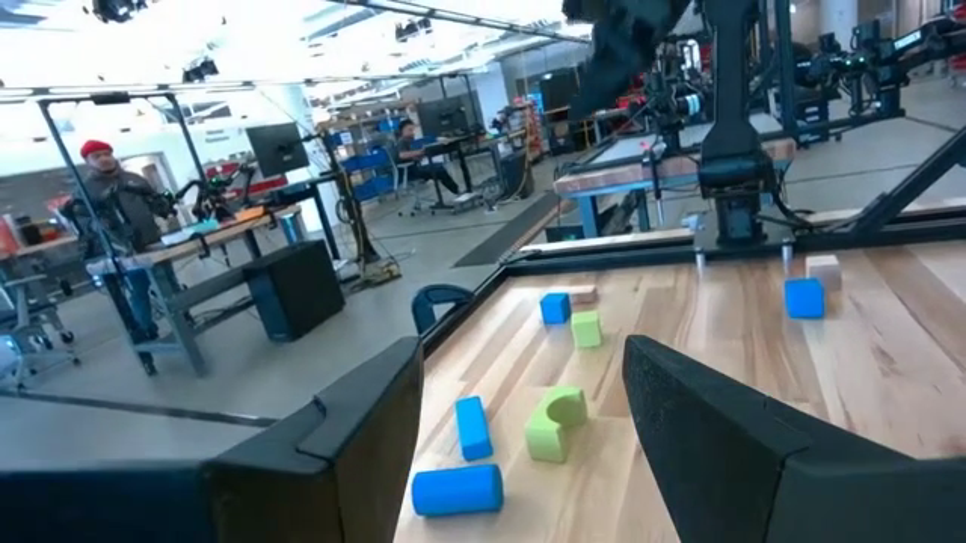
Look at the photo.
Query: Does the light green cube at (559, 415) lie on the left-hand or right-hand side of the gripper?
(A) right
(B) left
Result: A
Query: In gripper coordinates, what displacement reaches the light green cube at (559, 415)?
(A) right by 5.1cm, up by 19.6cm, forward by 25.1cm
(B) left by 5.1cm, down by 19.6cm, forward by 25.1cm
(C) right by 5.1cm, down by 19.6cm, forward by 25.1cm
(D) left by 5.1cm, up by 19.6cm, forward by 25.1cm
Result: C
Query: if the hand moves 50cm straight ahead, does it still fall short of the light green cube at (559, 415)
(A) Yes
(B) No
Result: B
